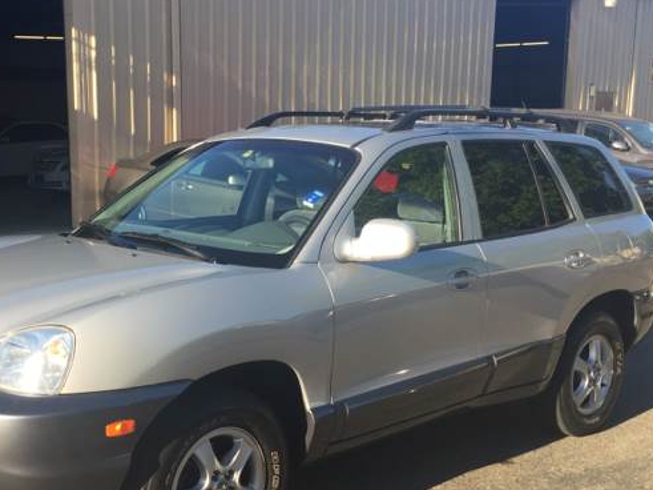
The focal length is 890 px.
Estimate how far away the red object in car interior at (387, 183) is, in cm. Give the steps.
Endpoints: (373, 182), (399, 182)
Actual size ≈ 11.6 cm
Size in the image = 399 - 373 = 26 px
Depth = focal length · actual size / size in the image = 890 · 11.6 / 26 = 397.1 cm
